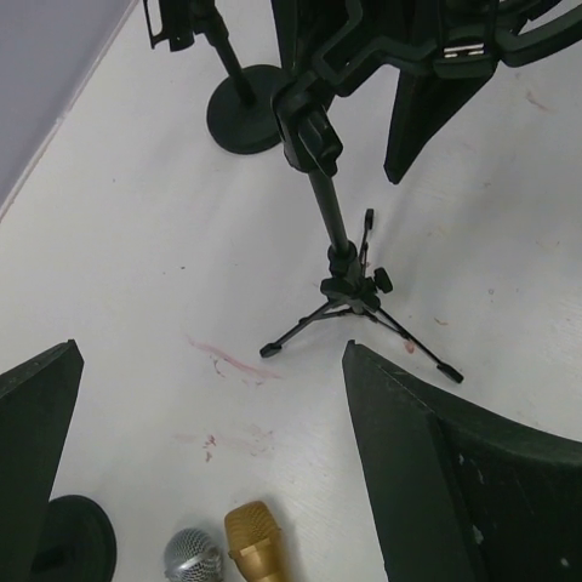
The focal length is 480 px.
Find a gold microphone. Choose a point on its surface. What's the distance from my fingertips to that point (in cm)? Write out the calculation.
Where the fingertips would meet: pixel (210, 356), depth ≈ 14.9 cm
Gold microphone: pixel (254, 532), depth ≈ 39.1 cm
Ahead = object depth - fingertip depth = 39.1 - 14.9 = 24.2 cm
Right of the fingertips ≈ 2.5 cm
Down from the fingertips ≈ 17.7 cm
Straight-line distance = √(ahead² + right² + down²) = √(24.2² + 2.5² + 17.7²) = 30.1 cm
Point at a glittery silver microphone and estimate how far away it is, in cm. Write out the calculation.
Pixel: (192, 557)
Edges: (164, 555), (221, 555)
Apparent size = 221 - 164 = 57 px
Real size ≈ 4.9 cm
Depth = focal length × real size / apparent size = 480 × 4.9 / 57 = 41.3 cm
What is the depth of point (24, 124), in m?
0.65
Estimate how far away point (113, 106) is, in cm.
64.6
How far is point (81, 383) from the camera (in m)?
0.54
